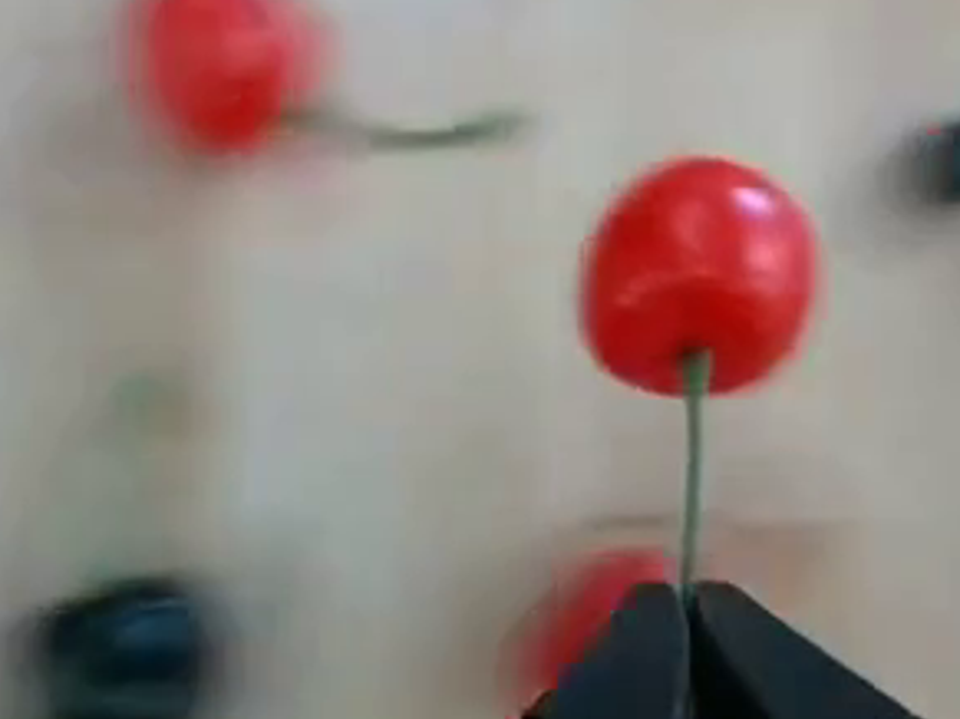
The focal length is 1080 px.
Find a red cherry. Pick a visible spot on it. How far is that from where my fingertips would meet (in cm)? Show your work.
Where the fingertips would meet: at (708, 645), depth ≈ 10.9 cm
Red cherry: at (697, 272), depth ≈ 10.6 cm
Forward = object depth - fingertip depth = 10.6 - 10.9 = -0.3 cm
Right of the fingertips ≈ -0.1 cm
Down from the fingertips ≈ -3.7 cm
Straight-line distance = sqrt(forward^2 + right^2 + down^2) = sqrt((-0.3)^2 + (-0.1)^2 + (-3.7)^2) = 3.7 cm
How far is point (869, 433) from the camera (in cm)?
16.3
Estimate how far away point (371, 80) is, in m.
0.17
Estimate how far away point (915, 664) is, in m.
0.16
